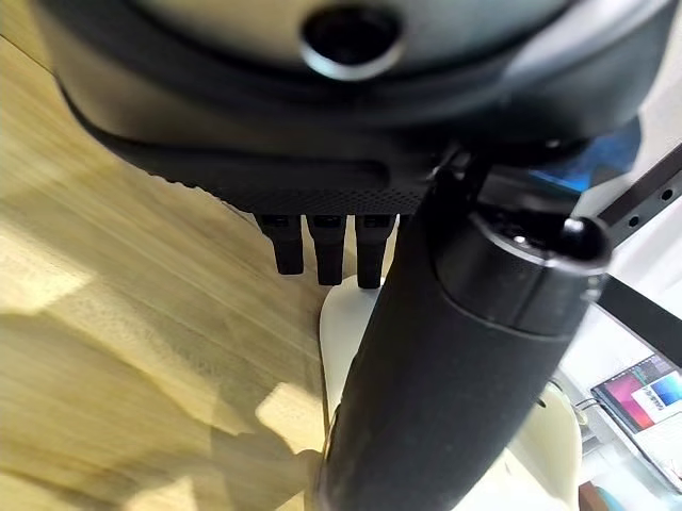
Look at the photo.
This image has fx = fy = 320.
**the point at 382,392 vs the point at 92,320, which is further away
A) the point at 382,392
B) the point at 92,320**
B

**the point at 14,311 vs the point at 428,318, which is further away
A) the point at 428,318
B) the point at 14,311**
B

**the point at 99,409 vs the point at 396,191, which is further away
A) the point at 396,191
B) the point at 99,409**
B

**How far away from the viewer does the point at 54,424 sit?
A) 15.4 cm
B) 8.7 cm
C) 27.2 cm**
B

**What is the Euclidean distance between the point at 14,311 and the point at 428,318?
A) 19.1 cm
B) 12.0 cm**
B

